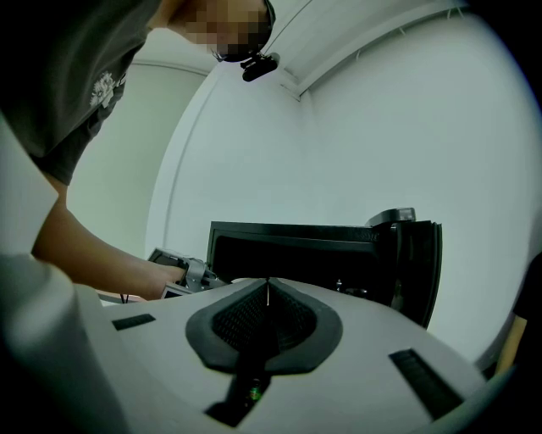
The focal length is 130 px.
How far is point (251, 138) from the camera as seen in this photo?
0.86 meters

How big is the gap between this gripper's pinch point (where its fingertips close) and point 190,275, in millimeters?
148

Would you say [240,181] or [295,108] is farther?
[295,108]

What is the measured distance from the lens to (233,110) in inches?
31.43

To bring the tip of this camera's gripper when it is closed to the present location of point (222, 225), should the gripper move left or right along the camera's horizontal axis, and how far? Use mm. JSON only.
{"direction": "left", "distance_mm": 109}

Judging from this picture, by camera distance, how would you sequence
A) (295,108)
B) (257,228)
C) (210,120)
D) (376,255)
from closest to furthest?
(376,255)
(257,228)
(210,120)
(295,108)

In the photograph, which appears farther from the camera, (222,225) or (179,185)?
(179,185)

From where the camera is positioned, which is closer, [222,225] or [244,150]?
[222,225]

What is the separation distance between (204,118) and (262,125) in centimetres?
45.2

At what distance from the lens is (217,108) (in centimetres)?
73.4

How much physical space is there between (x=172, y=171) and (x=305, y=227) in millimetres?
771

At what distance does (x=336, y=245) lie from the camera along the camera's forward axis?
0.542ft

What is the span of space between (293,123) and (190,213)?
4.051 ft

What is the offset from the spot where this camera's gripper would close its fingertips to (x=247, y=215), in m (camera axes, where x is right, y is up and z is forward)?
(-0.146, 0.064, 0.691)

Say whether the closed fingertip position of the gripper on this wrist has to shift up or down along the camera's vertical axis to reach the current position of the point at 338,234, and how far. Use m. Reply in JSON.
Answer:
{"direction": "up", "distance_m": 0.029}

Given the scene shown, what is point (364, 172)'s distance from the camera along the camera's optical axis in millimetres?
719

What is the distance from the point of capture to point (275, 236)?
214 millimetres

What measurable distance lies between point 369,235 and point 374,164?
0.82m

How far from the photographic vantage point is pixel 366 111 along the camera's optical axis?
0.67 m

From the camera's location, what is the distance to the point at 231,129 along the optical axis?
785mm

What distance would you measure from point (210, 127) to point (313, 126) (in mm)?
937

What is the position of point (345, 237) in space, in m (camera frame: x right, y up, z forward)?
(0.101, -0.028, 0.160)

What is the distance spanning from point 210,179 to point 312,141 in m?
0.96

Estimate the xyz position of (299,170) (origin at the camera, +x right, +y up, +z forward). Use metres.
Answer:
(0.239, 0.408, 1.075)

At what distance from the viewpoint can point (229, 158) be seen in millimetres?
764

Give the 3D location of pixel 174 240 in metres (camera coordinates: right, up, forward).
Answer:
(-0.516, -0.120, 0.577)

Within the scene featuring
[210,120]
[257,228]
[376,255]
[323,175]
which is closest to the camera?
[376,255]
